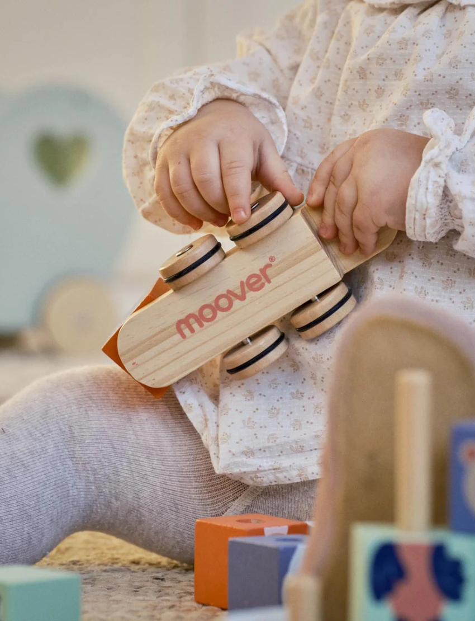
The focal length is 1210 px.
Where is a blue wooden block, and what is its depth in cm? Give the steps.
Location: (259, 569)
Endpoints: (231, 609), (286, 535)
Size in the image = √((286 - 231)² + (609 - 535)²) = 92 px
Real size ≈ 4.5 cm
Depth = focal length · real size / size in the image = 1210 · 4.5 / 92 = 59.2 cm
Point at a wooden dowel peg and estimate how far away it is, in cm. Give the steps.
Location: (413, 450)
Endpoints: (413, 368), (413, 530)
Size in the image = 530 - 368 = 162 px
Real size ≈ 6.2 cm
Depth = focal length · real size / size in the image = 1210 · 6.2 / 162 = 46.3 cm
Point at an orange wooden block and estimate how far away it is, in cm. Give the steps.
Location: (218, 549)
Endpoints: (194, 580), (270, 516)
Size in the image = √((270 - 194)² + (580 - 516)²) = 99 px
Real size ≈ 5.4 cm
Depth = focal length · real size / size in the image = 1210 · 5.4 / 99 = 66.0 cm
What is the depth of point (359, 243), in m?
0.723
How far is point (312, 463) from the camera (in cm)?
72.5
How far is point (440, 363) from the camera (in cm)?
48.8
